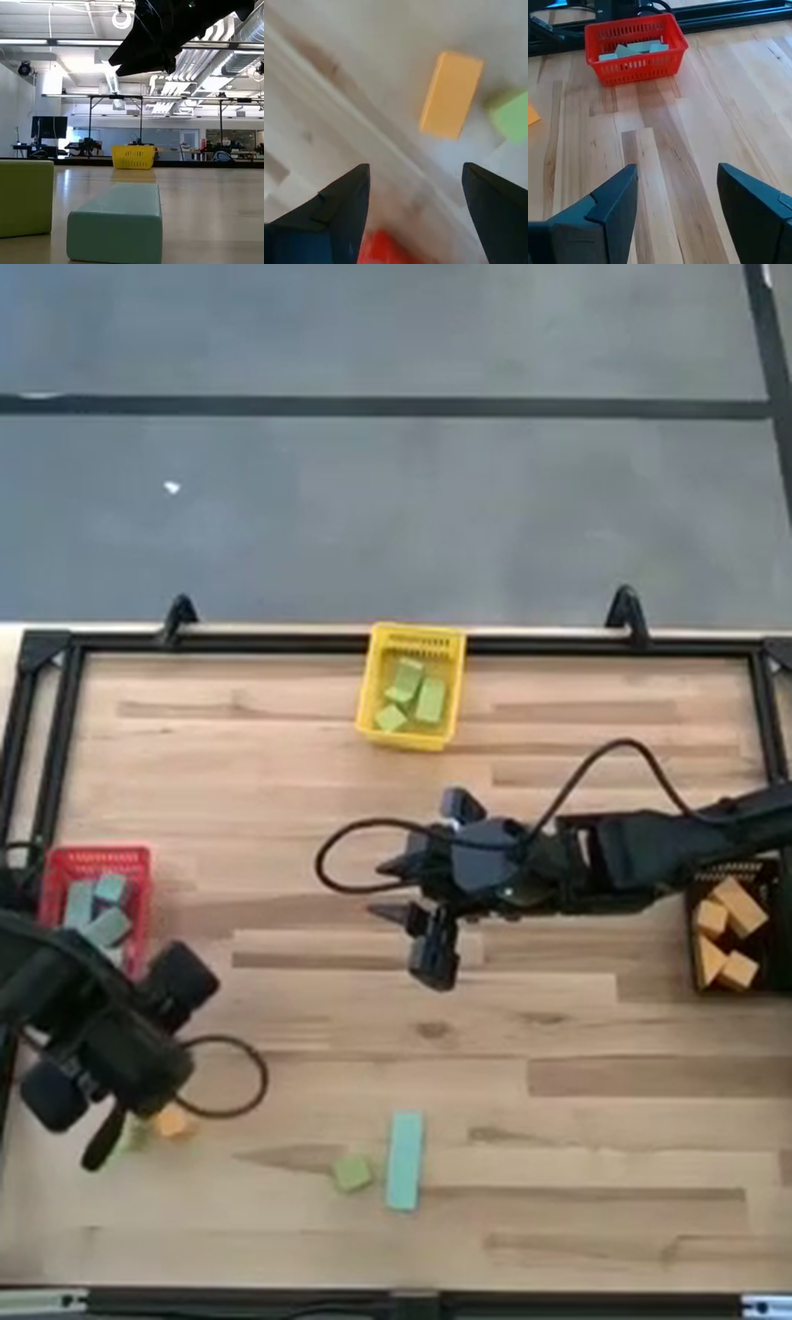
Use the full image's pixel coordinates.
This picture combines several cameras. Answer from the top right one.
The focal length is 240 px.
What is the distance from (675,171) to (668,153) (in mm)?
27

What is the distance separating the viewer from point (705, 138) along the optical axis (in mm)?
324

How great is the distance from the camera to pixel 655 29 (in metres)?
0.439

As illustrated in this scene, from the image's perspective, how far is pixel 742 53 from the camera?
439 mm

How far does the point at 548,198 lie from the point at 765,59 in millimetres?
409

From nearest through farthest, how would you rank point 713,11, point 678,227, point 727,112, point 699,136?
point 678,227 < point 699,136 < point 727,112 < point 713,11

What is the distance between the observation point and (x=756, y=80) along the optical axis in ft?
1.291

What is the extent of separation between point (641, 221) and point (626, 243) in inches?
7.28

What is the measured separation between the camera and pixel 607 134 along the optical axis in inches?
13.11

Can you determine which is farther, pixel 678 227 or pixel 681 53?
pixel 681 53

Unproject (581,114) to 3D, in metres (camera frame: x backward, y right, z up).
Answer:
(-0.358, -0.119, 0.027)

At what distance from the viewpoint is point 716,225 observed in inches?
9.99

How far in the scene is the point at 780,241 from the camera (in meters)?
0.061

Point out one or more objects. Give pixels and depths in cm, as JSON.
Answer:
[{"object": "red bin", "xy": [635, 48], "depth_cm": 43.5}]

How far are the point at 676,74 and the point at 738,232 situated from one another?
351 millimetres

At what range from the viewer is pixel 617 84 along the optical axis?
0.395 m

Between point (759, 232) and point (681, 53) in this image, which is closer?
point (759, 232)

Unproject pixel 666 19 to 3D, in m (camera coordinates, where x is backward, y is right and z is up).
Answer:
(-0.428, 0.011, 0.203)
